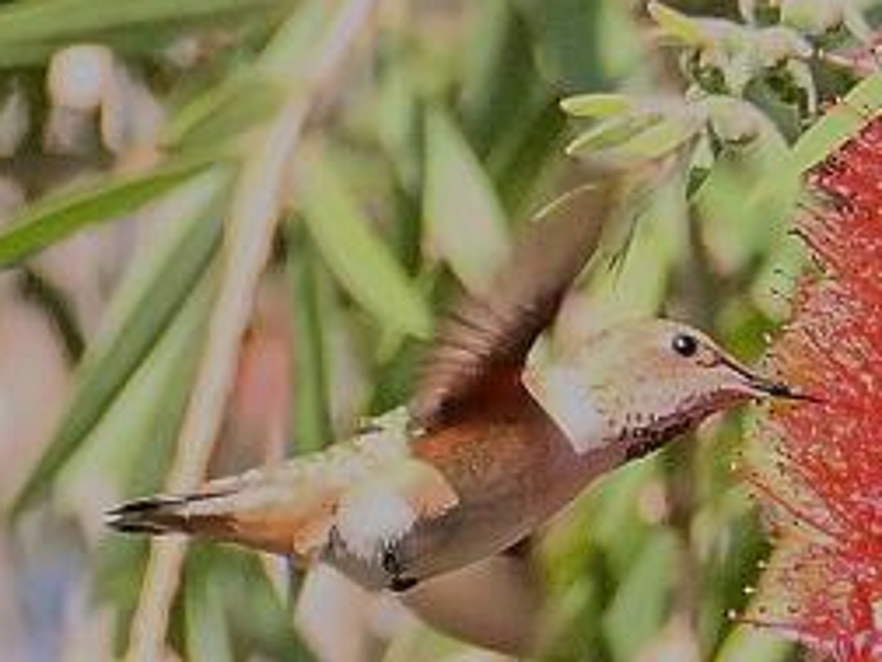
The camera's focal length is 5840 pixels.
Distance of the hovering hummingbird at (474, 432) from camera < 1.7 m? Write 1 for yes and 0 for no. 1
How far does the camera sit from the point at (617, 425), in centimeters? It's 71 cm away.
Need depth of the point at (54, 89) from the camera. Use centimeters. Maybe 100 cm.
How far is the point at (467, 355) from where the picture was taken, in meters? Roughly 0.72 m from the viewpoint.
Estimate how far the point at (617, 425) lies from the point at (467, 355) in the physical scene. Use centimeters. Roughly 2 cm.
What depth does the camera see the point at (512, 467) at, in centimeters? The camera is 73 cm from the point at (512, 467).
